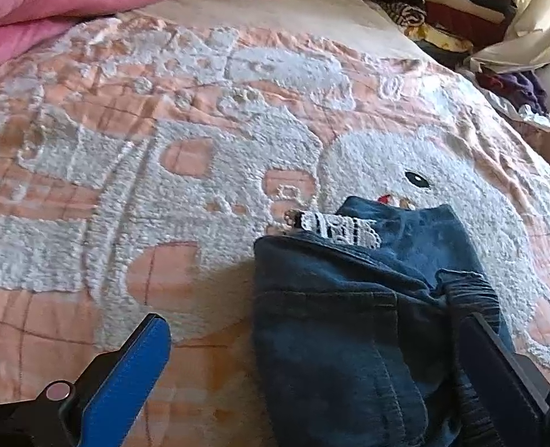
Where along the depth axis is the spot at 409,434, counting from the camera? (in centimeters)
approximately 13.9 cm
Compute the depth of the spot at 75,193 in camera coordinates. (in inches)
approximately 10.0 in
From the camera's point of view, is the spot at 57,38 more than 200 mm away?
yes
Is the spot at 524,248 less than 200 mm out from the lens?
no
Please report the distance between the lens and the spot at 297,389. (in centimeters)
approximately 16.5 cm
